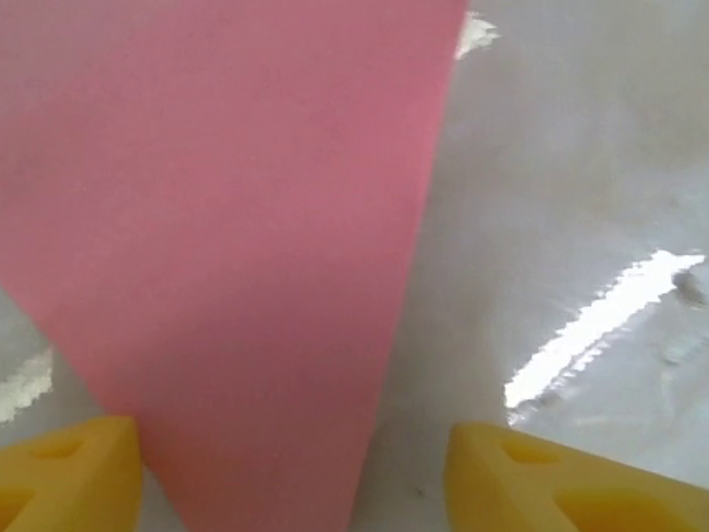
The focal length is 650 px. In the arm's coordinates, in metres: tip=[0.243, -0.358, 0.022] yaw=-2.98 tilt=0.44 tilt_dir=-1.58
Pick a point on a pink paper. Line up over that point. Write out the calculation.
Pink paper: pixel (202, 214)
Spot straight below the gripper: (289, 428)
Error right in the picture ≈ -0.014 m
Error up in the picture ≈ 0.034 m
Picture right, in the arm's axes = (cos(yaw), sin(yaw)) = (cos(-2.98), sin(-2.98)) = (-0.987, -0.161)
Picture up, in the arm's axes = (-sin(yaw), cos(yaw)) = (0.161, -0.987)
Move = error right * picture right + error up * picture up = -0.014 * (-0.987, -0.161) + 0.034 * (0.161, -0.987) = (0.019, -0.031) m
Goal = tip + move = (0.243, -0.358) + (0.019, -0.031) = (0.262, -0.389) m
Length of the move = sqrt(0.019^2 + (-0.031)^2) = 0.036 m
Already lined up (within 0.02 m)? 0.036 >= 0.02, so no
